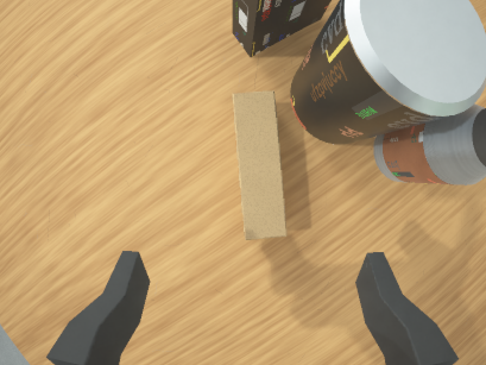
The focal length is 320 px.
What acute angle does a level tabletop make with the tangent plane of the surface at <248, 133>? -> 0 deg
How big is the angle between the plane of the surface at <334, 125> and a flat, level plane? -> 90 deg
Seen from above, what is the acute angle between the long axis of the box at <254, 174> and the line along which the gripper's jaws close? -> 85 deg
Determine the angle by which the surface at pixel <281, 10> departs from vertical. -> 0 deg
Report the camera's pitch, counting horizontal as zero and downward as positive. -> 88 deg
